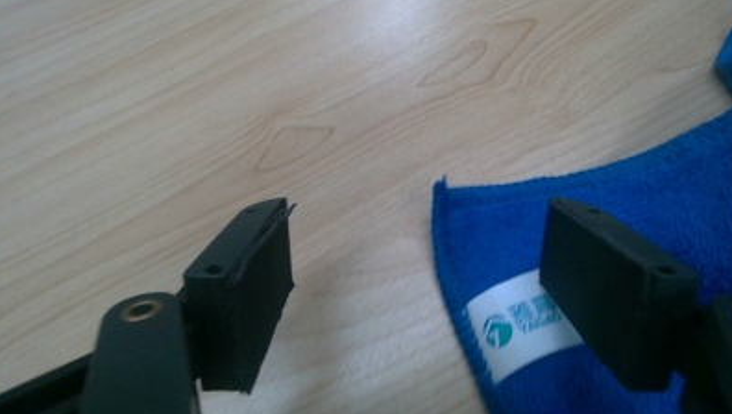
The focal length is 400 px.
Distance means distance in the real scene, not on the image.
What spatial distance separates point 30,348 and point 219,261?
0.094 meters

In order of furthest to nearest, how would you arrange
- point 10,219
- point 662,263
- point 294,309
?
point 10,219 > point 294,309 > point 662,263

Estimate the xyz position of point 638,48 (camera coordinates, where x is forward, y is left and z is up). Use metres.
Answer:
(0.154, -0.107, 0.062)

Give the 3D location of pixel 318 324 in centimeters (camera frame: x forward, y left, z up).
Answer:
(11.5, 1.3, -3.3)

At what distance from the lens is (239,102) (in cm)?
15.7

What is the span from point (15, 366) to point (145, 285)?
39mm

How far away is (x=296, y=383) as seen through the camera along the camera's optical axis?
108 millimetres

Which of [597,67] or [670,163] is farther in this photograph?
[597,67]

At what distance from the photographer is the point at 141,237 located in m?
0.133

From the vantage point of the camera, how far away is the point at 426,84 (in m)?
0.154

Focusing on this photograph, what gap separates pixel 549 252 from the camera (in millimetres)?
86

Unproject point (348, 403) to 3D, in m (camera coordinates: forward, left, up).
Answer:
(0.105, 0.005, -0.051)

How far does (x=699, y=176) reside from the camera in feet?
0.366

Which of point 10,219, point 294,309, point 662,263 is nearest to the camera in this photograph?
point 662,263

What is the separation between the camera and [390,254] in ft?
0.403

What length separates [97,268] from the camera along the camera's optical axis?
0.423ft

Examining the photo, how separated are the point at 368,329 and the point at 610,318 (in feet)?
0.205

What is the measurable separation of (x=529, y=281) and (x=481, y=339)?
19mm

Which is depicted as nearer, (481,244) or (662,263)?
(662,263)

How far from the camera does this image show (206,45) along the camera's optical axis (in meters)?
0.175

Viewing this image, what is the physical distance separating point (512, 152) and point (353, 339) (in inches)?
3.18

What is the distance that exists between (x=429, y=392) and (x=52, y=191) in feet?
0.477

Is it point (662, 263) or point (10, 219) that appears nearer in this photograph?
point (662, 263)
